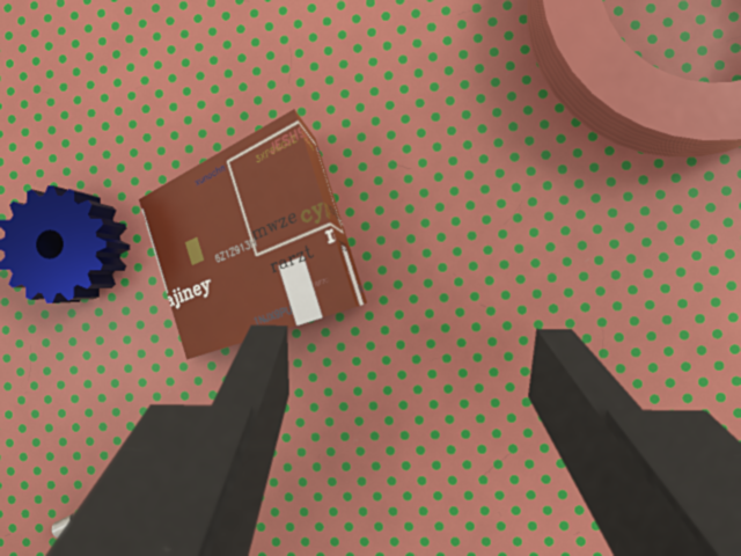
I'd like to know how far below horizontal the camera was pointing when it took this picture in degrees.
85

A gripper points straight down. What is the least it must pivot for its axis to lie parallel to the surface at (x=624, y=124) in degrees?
0

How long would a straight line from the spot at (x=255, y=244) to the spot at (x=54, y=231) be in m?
0.083

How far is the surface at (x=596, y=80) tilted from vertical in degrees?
90

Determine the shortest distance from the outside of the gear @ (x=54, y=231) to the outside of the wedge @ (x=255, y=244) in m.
0.008

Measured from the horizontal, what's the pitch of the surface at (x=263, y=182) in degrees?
26

